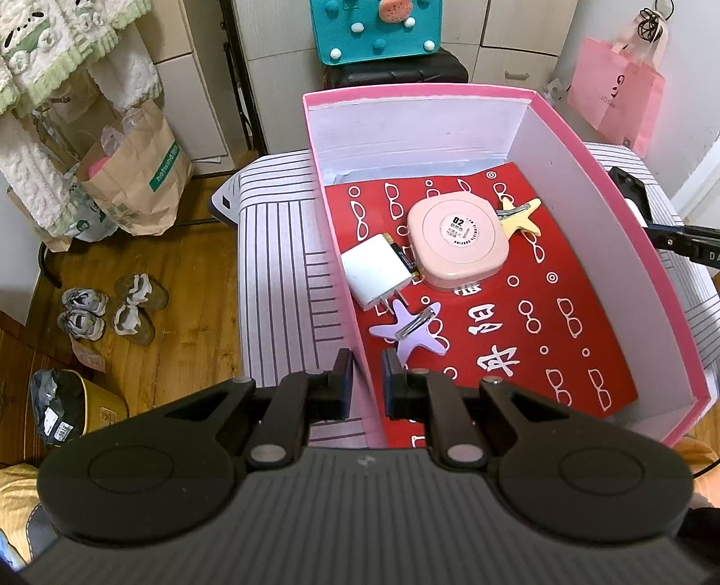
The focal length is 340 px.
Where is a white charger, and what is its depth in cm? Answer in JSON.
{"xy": [376, 270], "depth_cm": 24.4}
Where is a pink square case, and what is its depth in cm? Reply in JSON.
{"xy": [459, 239], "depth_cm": 24.7}
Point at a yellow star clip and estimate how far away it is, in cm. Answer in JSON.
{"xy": [518, 216], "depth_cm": 26.8}
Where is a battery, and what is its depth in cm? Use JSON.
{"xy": [400, 265], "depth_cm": 24.7}
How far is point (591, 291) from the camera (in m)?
0.235
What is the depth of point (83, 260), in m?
1.051
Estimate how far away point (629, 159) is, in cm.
39.0
